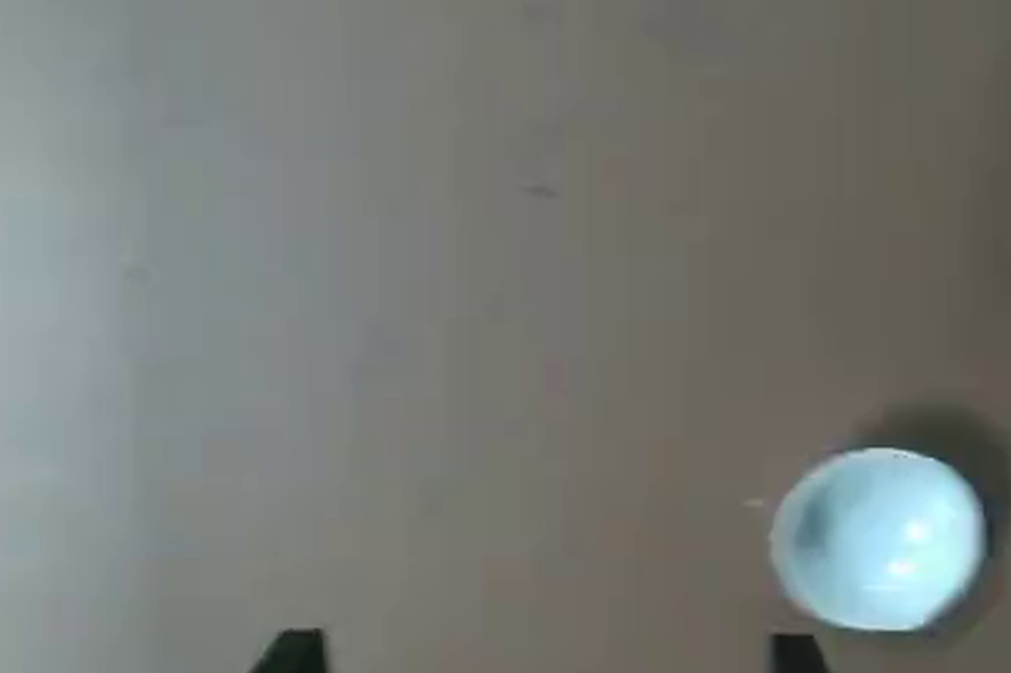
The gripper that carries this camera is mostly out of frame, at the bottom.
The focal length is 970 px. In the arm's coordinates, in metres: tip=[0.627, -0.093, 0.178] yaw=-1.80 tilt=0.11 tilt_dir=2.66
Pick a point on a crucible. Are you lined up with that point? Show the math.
Crucible: pixel (877, 539)
Spot straight below the gripper: (596, 370)
Offset right in the picture ≈ 0.094 m
Offset up in the picture ≈ -0.057 m
Picture right, in the arm's axes = (cos(yaw), sin(yaw)) = (cos(-1.80), sin(-1.80)) = (-0.227, -0.974)
Picture up, in the arm's axes = (-sin(yaw), cos(yaw)) = (0.974, -0.227)
Move = offset right × picture right + offset up × picture up = 0.094 × (-0.227, -0.974) + (-0.057) × (0.974, -0.227) = (-0.077, -0.079) m
New position = tip + move = (0.627, -0.093) + (-0.077, -0.079) = (0.550, -0.172) m
Distance to move = √((-0.077)² + (-0.079)²) = 0.110 m
Lined up (within 0.02 m)? 0.110 ≥ 0.02, so no
